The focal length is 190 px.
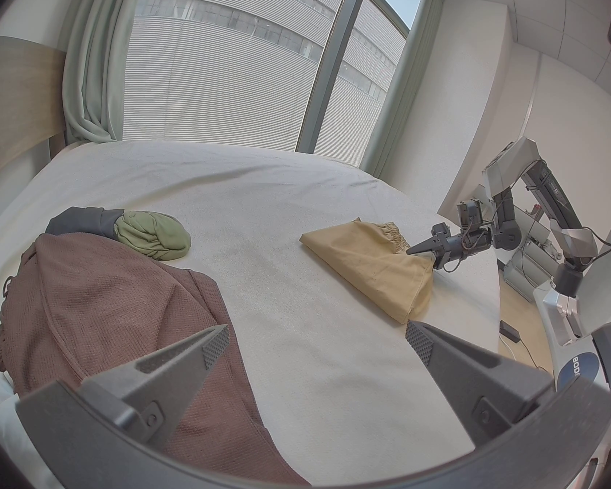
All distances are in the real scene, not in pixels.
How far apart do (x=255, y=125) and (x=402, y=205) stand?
43.72 inches

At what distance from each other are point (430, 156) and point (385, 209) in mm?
1520

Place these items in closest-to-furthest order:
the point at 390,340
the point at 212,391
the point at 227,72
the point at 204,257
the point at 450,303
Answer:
the point at 212,391, the point at 390,340, the point at 204,257, the point at 450,303, the point at 227,72

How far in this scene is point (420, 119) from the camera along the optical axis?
1.554 meters

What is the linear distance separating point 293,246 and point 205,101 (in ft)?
3.816

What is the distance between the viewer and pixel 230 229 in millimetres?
360

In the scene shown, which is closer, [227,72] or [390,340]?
[390,340]

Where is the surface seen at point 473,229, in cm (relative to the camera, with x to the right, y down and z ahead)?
(37.4, -2.8, 32.8)

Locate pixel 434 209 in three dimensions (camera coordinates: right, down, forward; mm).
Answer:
(1378, -357, 1745)

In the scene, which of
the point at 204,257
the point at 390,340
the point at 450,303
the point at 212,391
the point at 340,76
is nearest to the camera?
the point at 212,391

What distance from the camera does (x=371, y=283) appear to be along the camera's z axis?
29.5 centimetres

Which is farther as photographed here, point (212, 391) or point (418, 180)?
point (418, 180)

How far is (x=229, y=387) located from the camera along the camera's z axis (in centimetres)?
15.2

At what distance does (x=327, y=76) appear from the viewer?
3.605 feet

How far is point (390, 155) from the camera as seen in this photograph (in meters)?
1.842

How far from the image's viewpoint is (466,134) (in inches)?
50.56

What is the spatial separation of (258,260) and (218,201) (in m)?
0.214

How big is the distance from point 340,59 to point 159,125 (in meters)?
1.332

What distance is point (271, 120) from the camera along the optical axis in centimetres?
121.2

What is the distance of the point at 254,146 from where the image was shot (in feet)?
4.143

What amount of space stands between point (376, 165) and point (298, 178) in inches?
56.91

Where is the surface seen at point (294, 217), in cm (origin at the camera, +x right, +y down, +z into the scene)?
(-2.8, -6.8, 46.8)

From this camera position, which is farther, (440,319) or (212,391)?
(440,319)
